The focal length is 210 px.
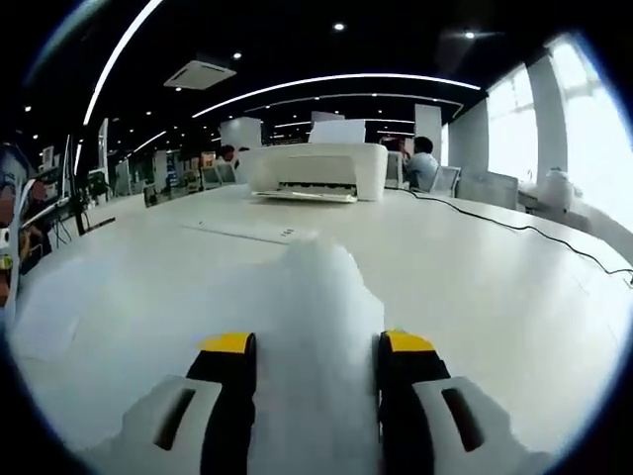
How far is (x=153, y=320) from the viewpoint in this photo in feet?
0.39

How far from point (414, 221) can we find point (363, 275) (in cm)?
22.7

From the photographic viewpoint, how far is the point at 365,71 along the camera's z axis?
279.2 cm

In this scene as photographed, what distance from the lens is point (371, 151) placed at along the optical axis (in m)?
0.44

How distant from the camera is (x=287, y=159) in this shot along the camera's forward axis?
0.55 metres

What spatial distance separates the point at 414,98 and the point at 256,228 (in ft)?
18.50

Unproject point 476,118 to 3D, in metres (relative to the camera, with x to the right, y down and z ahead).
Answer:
(3.573, -2.747, 3.031)

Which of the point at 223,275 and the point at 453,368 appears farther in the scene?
the point at 223,275

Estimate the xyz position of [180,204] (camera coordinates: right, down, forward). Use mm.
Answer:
(-468, -123, 594)

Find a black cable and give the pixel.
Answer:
(529,227)

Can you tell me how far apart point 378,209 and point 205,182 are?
380.3 cm

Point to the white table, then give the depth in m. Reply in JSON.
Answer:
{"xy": [475, 287], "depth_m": 0.154}

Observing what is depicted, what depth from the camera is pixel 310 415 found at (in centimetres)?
7.1

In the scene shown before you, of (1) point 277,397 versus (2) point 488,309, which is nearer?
(1) point 277,397

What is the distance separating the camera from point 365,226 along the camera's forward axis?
0.33m

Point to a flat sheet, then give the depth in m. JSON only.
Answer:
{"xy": [252, 232], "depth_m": 0.308}

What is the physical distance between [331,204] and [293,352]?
16.35 inches

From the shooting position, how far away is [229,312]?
14.1cm

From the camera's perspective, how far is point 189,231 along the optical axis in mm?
323

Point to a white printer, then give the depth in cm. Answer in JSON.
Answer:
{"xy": [316, 170], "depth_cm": 55.0}

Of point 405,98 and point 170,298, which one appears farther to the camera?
point 405,98
